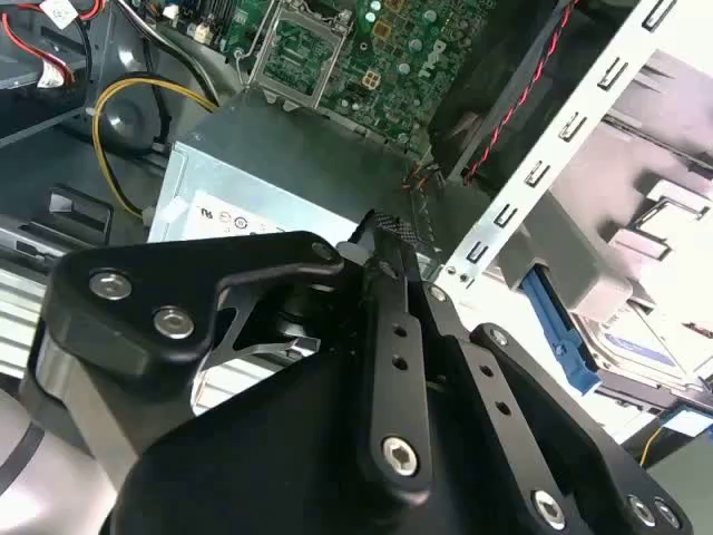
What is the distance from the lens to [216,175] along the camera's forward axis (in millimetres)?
207

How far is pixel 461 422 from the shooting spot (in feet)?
0.279

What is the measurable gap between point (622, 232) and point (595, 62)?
0.254 meters

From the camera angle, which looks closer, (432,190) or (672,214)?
(432,190)

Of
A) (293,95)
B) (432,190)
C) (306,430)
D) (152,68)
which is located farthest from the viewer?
(152,68)

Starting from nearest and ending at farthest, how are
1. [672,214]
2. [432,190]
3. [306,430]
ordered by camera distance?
[306,430], [432,190], [672,214]

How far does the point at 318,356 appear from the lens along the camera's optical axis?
9.0 cm

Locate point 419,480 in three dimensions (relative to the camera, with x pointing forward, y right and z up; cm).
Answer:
(6.1, 0.9, -3.0)

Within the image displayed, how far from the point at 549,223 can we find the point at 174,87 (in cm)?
28.0

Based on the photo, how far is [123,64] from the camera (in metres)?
0.323

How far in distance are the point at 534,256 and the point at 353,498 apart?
0.329 meters

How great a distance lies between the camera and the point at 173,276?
82 millimetres

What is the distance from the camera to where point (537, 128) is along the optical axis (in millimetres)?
178

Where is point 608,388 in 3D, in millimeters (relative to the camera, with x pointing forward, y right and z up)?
(275, 160, -77)

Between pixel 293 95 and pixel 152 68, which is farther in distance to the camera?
pixel 152 68

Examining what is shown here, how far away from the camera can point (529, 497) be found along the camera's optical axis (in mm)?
64

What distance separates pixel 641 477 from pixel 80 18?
1.136ft

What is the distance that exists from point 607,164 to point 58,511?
1.673 feet

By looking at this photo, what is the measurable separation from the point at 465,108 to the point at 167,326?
0.208 metres

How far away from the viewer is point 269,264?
0.323 feet

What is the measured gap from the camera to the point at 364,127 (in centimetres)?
33.0

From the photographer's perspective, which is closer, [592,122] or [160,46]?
[592,122]

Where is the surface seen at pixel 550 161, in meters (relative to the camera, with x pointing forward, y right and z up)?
(0.180, 0.081, 0.043)
